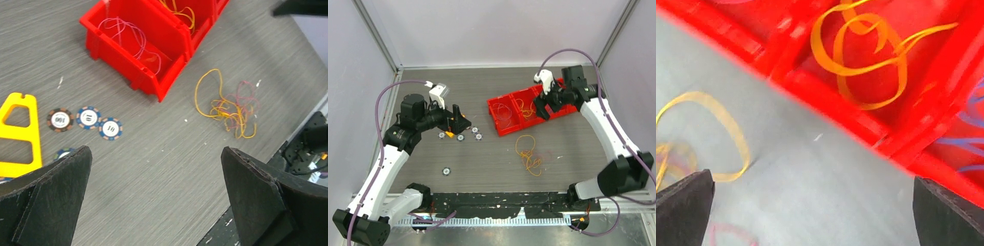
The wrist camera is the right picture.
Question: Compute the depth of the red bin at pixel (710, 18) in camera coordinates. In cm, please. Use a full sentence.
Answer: The depth of the red bin at pixel (710, 18) is 29.2 cm.

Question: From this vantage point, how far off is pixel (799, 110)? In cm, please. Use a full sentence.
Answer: The depth of pixel (799, 110) is 34.1 cm.

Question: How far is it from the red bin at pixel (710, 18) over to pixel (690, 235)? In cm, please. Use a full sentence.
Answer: The real-world distance between the red bin at pixel (710, 18) and pixel (690, 235) is approximately 21.1 cm.

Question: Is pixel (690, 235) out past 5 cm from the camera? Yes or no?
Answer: yes

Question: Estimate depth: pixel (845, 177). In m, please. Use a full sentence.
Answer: The estimated depth of pixel (845, 177) from the camera is 0.349 m.

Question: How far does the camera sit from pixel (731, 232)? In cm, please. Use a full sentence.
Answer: The estimated depth of pixel (731, 232) from the camera is 34.9 cm.

